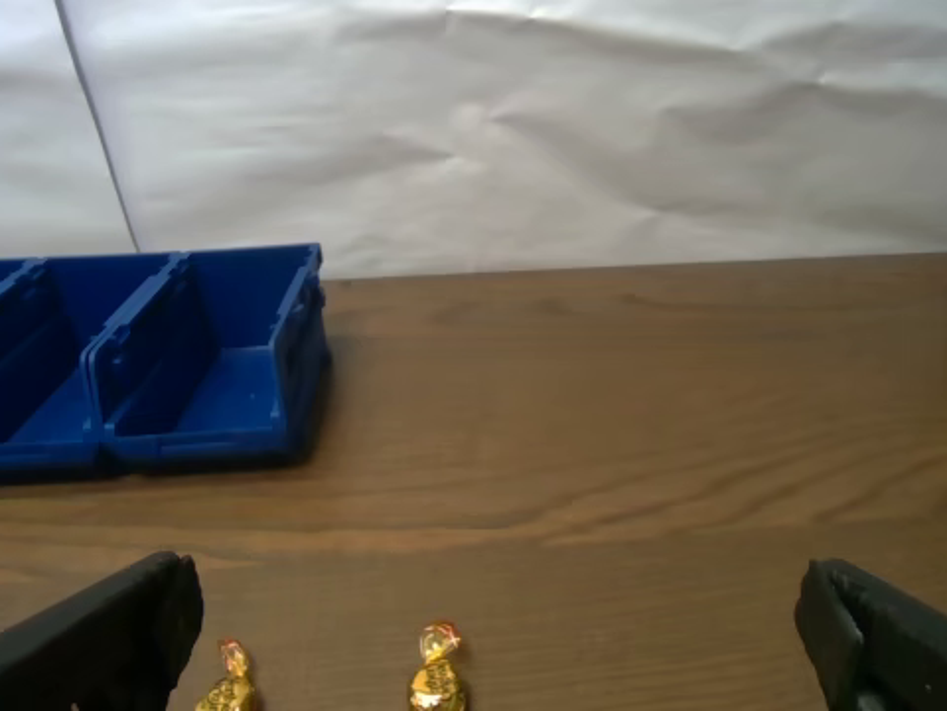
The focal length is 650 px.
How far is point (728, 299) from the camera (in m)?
0.564
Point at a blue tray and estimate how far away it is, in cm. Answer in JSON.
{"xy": [208, 356], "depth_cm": 47.5}
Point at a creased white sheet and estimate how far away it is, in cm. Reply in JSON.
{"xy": [511, 135], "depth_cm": 55.4}
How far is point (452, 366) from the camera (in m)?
0.476
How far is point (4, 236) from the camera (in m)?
0.565
